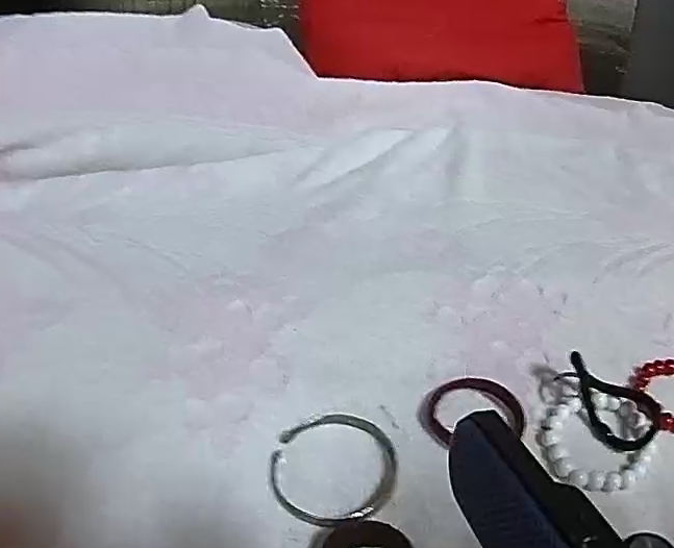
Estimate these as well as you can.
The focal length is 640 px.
From where this photo was taken, how far away is point <528, 316> (mm)? Leave out the unit.
394
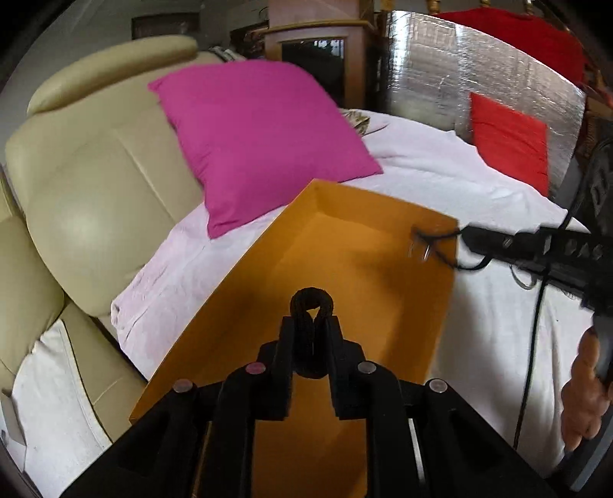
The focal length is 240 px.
From where this photo was taken, how far away is point <315, 169> (mm)? Leave out the unit.
389
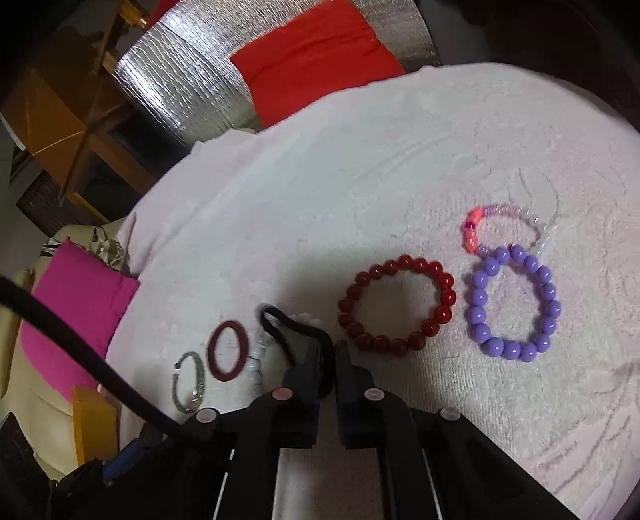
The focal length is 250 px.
From where this photo was taken, how far away is point <490, 241> (mm)? Leave out the unit.
122
